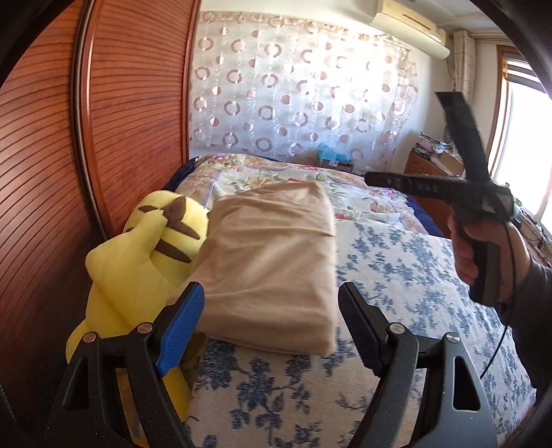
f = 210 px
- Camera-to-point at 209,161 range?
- From where the picture was taken, the point at 209,161 is about 1.172 m away.
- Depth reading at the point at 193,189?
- The distance from the camera to the point at 193,189 is 0.853 m.
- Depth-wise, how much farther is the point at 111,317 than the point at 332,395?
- The additional distance from the camera to the point at 111,317, beyond the point at 332,395, is 0.106 m.
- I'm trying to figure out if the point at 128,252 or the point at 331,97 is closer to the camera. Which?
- Between the point at 128,252 and the point at 331,97, the lens is nearest to the point at 128,252.
